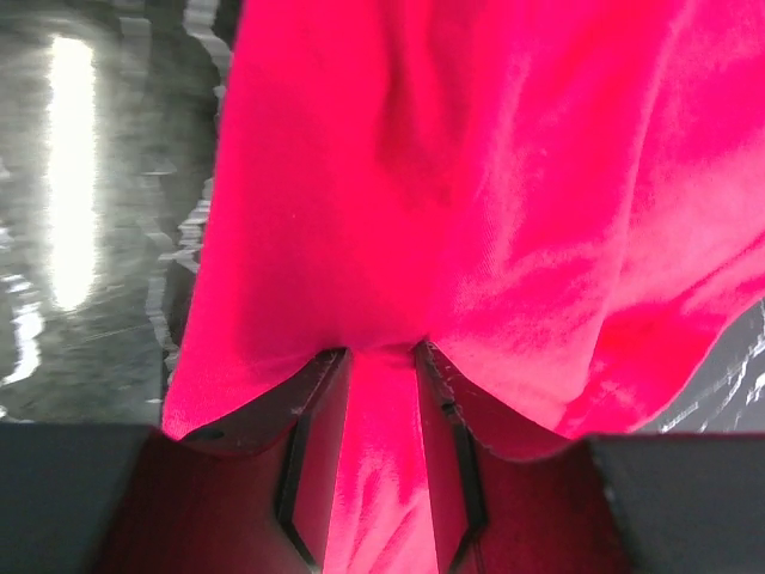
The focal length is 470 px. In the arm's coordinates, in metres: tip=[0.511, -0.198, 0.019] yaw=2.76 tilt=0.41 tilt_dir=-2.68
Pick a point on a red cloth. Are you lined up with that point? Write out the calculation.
Red cloth: pixel (519, 184)
Going straight down, the gripper lands at: (377, 350)
Gap right in the image ≈ 0.043 m
Gap up in the image ≈ 0.051 m
Image right, in the arm's axes = (cos(yaw), sin(yaw)) = (cos(2.76), sin(2.76)) = (-0.928, 0.372)
Image up, in the arm's axes = (-sin(yaw), cos(yaw)) = (-0.372, -0.928)
Move = gap right × image right + gap up × image up = 0.043 × (-0.928, 0.372) + 0.051 × (-0.372, -0.928) = (-0.059, -0.031) m
New position = tip + move = (0.511, -0.198) + (-0.059, -0.031) = (0.452, -0.229) m
Length of the move = √((-0.059)² + (-0.031)²) = 0.067 m
Lined up (within 0.02 m)? 0.067 ≥ 0.02, so no
